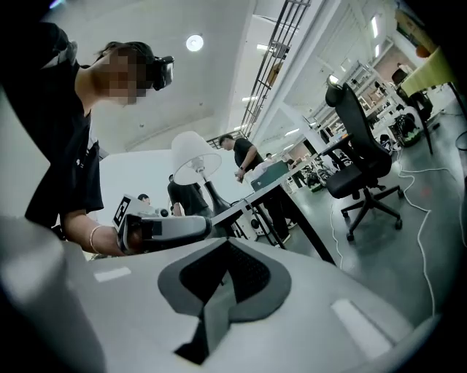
Operator: Grasp planning: width of the white shade at 192,153?
Robot: approximately 18.2 centimeters
Operator: Give me the range from the camera to the white shade at 192,153.
Robot: approximately 35.7 centimeters
